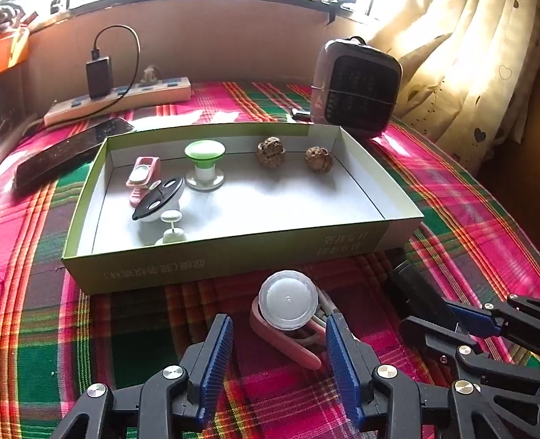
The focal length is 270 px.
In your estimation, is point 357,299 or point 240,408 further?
point 357,299

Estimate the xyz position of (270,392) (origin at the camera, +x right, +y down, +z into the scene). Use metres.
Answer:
(0.000, 0.085, 0.112)

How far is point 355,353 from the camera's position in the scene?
82 mm

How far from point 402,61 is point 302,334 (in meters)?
0.622

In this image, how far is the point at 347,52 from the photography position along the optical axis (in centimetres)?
27.2

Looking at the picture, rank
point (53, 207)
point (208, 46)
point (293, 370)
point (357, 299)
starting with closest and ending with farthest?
point (293, 370), point (357, 299), point (53, 207), point (208, 46)

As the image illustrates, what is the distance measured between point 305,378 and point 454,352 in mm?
82

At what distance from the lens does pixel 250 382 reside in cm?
11.5

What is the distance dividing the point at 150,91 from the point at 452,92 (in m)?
0.765

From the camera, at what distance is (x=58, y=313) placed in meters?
0.120

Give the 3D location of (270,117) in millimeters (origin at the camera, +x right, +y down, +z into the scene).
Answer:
(0, -144, 358)

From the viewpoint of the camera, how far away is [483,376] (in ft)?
0.256

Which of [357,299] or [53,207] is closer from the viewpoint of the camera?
[357,299]

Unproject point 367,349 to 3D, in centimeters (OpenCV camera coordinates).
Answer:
(3.6, 4.7, 8.4)

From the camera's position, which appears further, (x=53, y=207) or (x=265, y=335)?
(x=53, y=207)

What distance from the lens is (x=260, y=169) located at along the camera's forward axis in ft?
0.818

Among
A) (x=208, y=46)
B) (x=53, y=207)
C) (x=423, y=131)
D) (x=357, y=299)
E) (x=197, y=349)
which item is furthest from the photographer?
(x=423, y=131)

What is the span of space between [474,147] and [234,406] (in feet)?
3.297

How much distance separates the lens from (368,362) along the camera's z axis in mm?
76

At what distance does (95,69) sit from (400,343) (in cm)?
50.4

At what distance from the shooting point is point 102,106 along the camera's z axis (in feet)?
1.087

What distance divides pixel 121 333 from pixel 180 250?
6.0 cm

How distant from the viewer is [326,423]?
101 millimetres
